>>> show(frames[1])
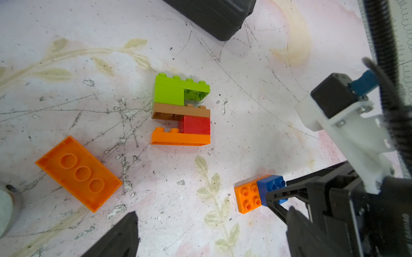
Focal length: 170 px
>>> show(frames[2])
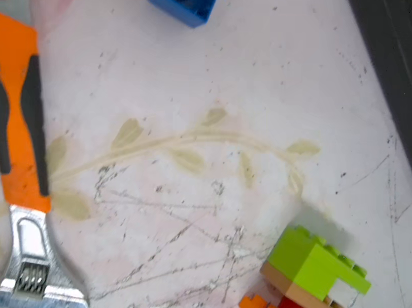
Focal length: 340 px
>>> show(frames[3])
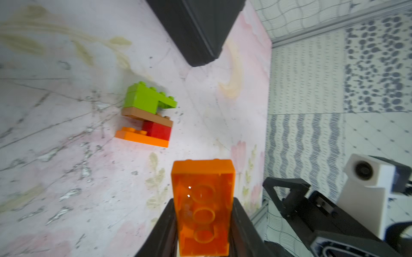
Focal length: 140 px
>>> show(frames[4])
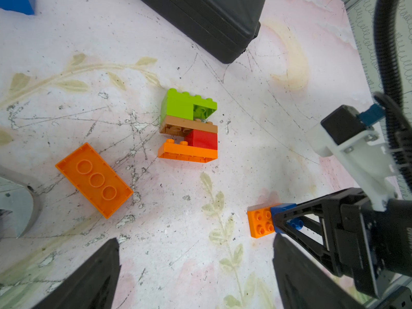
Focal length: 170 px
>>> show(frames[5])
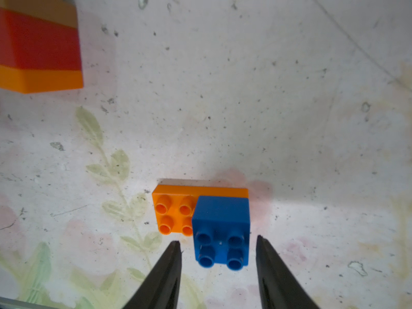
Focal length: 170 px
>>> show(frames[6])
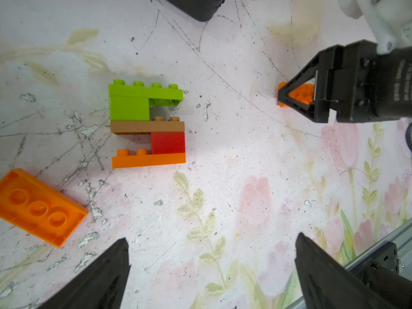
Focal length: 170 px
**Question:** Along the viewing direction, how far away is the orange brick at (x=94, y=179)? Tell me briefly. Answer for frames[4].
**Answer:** The depth is 159 millimeters.

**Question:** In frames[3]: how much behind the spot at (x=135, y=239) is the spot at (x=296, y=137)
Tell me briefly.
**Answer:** by 436 millimeters

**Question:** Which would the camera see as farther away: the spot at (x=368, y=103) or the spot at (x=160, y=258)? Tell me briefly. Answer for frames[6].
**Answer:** The more distant is the spot at (x=160, y=258).

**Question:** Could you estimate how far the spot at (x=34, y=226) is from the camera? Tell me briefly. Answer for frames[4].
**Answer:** 142 millimeters.

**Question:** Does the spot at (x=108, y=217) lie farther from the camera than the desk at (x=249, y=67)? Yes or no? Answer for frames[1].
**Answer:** No.

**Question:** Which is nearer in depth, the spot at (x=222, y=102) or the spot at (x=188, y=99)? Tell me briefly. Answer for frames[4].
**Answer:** That would be the spot at (x=188, y=99).

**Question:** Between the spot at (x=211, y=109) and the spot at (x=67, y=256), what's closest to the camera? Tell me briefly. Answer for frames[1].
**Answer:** The spot at (x=67, y=256) is closer to the camera.

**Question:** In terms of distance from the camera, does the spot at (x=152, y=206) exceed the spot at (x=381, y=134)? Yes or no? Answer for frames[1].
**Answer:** Yes.

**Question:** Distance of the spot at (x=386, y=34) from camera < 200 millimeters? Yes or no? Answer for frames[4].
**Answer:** Yes.

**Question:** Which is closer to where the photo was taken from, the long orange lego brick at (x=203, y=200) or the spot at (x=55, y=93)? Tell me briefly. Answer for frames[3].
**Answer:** The closer one is the long orange lego brick at (x=203, y=200).

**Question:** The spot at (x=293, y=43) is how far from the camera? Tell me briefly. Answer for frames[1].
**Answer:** That's 332 millimeters.

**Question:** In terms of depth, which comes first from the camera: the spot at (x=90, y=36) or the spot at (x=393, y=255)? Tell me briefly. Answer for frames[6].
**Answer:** Going with the spot at (x=90, y=36).

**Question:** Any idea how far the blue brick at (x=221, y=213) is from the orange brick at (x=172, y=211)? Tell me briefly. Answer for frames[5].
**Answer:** I'd say 38 millimeters.

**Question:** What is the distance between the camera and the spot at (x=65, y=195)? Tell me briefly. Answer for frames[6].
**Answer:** Approximately 166 millimeters.

